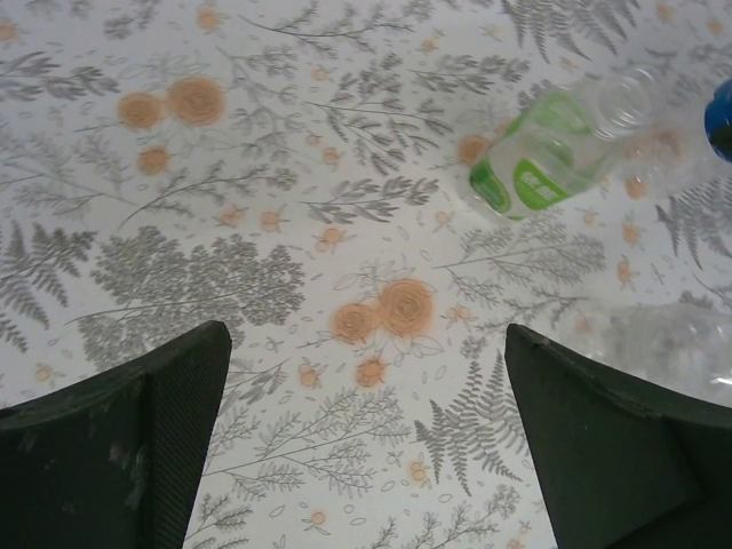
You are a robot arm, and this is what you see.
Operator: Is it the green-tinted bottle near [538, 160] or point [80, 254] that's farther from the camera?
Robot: Farther: point [80, 254]
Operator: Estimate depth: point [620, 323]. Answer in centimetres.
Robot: Looks like 37.8 centimetres.
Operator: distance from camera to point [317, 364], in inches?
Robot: Estimated at 12.9 inches.
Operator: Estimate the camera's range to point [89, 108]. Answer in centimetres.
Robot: It's 32.0 centimetres away.
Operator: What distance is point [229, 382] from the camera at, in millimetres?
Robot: About 315 millimetres.
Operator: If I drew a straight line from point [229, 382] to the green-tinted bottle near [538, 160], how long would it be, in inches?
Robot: Close to 9.8 inches.
